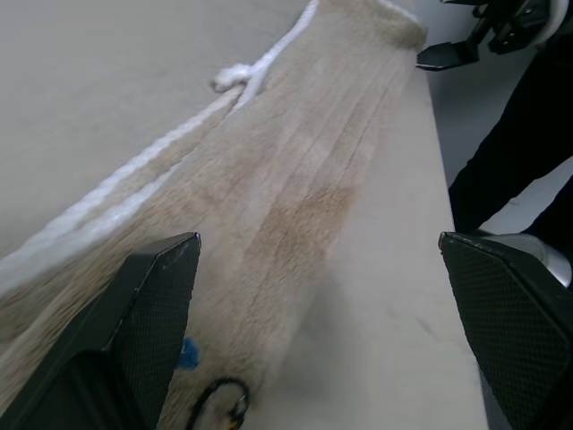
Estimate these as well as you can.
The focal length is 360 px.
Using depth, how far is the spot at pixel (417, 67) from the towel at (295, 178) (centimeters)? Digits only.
21.7
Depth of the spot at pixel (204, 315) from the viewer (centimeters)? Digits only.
10.4
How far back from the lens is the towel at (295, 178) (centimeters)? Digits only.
16.2
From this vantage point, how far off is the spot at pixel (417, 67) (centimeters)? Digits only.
30.9
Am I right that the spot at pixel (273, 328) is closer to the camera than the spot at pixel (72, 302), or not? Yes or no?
no
